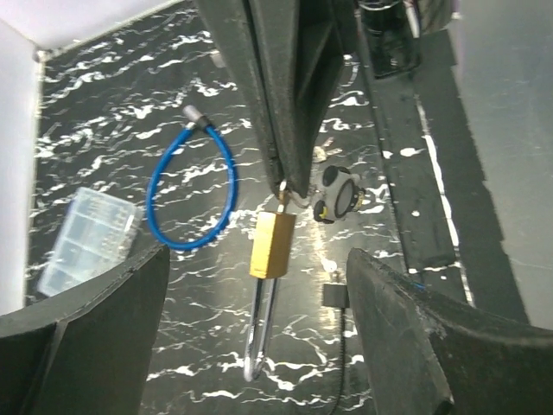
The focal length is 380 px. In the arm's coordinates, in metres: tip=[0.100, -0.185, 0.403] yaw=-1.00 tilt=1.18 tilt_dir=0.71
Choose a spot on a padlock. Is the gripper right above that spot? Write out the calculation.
Padlock: pixel (273, 245)
Going straight down, the gripper lands at: (255, 255)
Gap right in the picture ≈ 0.009 m
Gap up in the picture ≈ 0.003 m
Picture right, in the arm's axes = (cos(yaw), sin(yaw)) = (cos(-1.00), sin(-1.00)) = (0.540, -0.841)
Picture up, in the arm's axes = (-sin(yaw), cos(yaw)) = (0.841, 0.540)
Move = gap right × picture right + gap up × picture up = 0.009 × (0.540, -0.841) + 0.003 × (0.841, 0.540) = (0.007, -0.006) m
Target = tip + move = (0.100, -0.185) + (0.007, -0.006) = (0.107, -0.191) m
Distance to move = √(0.007² + (-0.006)²) = 0.009 m
Lined up (within 0.02 m)? 0.009 < 0.02, so yes
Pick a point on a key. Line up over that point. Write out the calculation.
Key: pixel (284, 197)
Going straight down, the gripper lands at: (255, 255)
Gap right in the picture ≈ 0.011 m
Gap up in the picture ≈ 0.025 m
Picture right, in the arm's axes = (cos(yaw), sin(yaw)) = (cos(-1.00), sin(-1.00)) = (0.540, -0.841)
Picture up, in the arm's axes = (-sin(yaw), cos(yaw)) = (0.841, 0.540)
Move = gap right × picture right + gap up × picture up = 0.011 × (0.540, -0.841) + 0.025 × (0.841, 0.540) = (0.027, 0.004) m
Target = tip + move = (0.100, -0.185) + (0.027, 0.004) = (0.127, -0.181) m
Distance to move = √(0.027² + 0.004²) = 0.027 m
Lined up before the move (within 0.02 m)? 0.027 ≥ 0.02, so no
